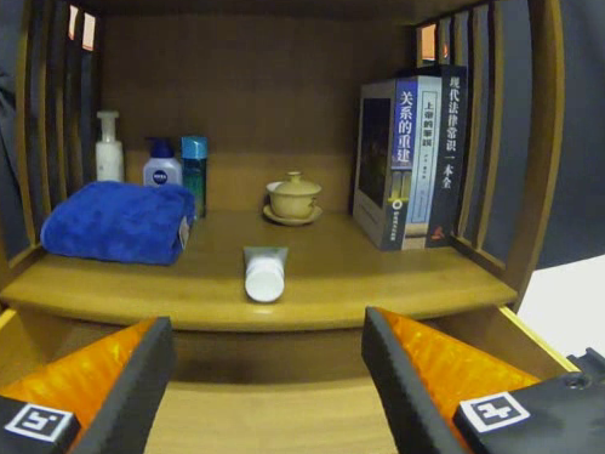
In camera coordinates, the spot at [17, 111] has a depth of 13in.
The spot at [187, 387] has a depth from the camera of 16in.
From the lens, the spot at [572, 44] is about 39in away.
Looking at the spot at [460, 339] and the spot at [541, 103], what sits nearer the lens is the spot at [541, 103].
